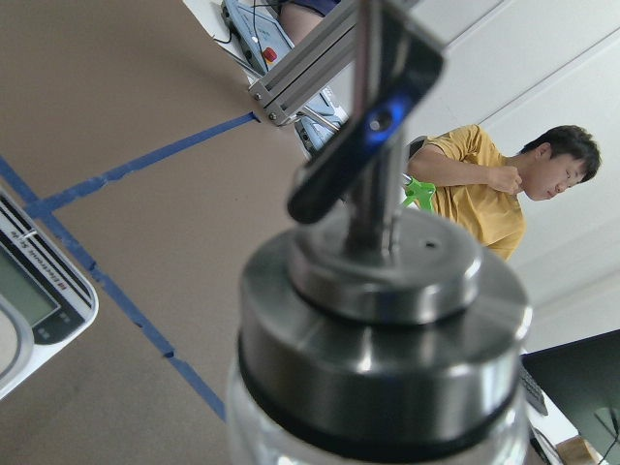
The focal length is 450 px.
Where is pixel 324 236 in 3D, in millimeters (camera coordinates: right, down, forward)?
(4, 2, 156)

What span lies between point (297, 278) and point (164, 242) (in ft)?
0.77

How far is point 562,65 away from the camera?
2.08 metres

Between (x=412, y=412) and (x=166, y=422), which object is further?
(x=166, y=422)

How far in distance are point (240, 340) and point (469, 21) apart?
7.720ft

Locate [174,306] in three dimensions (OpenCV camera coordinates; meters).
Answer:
(-0.099, 0.055, 0.327)

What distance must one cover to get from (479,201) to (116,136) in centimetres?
139.1

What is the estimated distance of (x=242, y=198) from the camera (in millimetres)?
468

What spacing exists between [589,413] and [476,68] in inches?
70.31

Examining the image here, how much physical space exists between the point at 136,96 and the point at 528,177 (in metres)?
1.35

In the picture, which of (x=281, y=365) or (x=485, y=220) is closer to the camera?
(x=281, y=365)

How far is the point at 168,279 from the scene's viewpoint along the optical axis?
33.5 cm

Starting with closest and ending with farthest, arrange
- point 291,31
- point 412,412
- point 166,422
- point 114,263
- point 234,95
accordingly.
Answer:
1. point 412,412
2. point 166,422
3. point 114,263
4. point 234,95
5. point 291,31

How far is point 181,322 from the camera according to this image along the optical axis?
0.32 m

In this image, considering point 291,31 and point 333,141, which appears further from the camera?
point 291,31

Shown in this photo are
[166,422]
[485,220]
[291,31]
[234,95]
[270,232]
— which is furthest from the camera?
[485,220]

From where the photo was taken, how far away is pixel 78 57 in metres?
0.39

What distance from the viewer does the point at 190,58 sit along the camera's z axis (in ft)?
1.76

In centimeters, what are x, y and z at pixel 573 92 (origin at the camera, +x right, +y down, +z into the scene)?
(124.3, -65.5, 211.2)

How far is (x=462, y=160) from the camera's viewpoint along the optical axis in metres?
1.56

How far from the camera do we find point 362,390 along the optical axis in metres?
0.13

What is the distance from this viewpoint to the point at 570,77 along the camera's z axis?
208.4 cm

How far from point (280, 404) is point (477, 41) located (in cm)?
236.4
